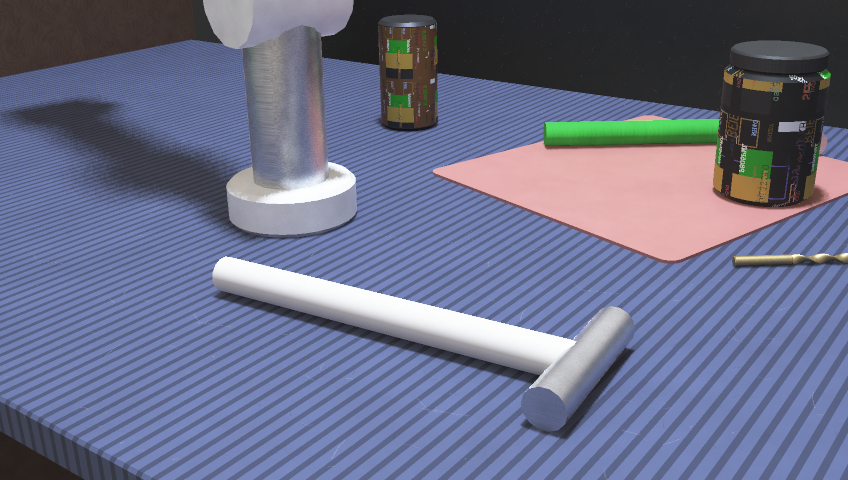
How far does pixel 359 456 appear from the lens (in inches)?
19.17

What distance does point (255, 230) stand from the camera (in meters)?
0.772

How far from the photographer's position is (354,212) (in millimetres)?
806

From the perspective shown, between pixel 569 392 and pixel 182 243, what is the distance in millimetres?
388

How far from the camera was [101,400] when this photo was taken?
542mm

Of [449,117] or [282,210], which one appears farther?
[449,117]

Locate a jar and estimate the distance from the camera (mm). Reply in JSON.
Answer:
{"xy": [771, 122], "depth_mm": 779}

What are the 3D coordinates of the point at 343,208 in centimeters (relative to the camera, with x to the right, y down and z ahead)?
(-6.7, -2.6, 78.6)

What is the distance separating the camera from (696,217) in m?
0.791

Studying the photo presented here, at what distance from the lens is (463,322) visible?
0.572 metres

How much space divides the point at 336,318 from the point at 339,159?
381mm

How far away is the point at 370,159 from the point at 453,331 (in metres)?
0.428

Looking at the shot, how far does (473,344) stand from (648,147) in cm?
49.3

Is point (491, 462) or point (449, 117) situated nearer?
point (491, 462)

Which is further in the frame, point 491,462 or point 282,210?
point 282,210

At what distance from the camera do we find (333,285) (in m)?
0.623

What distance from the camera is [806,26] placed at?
120.4cm

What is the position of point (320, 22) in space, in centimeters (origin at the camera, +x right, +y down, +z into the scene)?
(-8.2, -17.3, 74.4)
